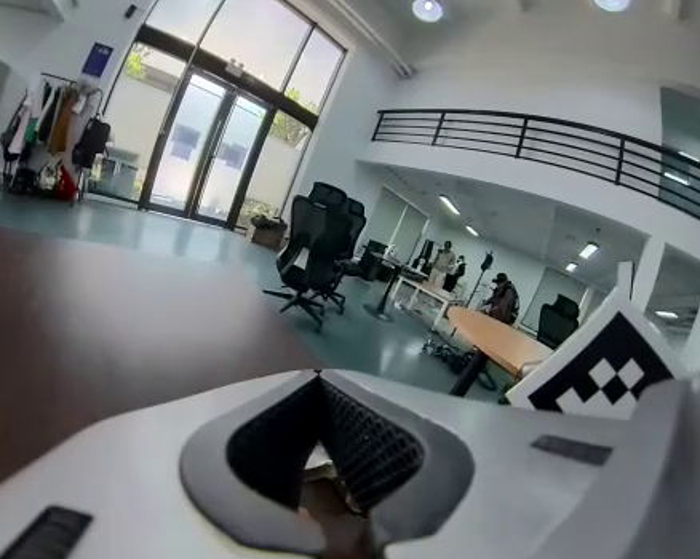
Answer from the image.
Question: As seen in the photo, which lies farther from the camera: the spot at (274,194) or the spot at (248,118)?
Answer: the spot at (274,194)

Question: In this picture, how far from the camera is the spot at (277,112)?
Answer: approx. 3.57m

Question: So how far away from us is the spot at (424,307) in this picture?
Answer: approx. 4.72m

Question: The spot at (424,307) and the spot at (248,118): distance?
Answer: approx. 4.74m

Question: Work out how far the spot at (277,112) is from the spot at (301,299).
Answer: approx. 3.60m

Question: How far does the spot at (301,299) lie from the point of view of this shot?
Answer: approx. 2.06m

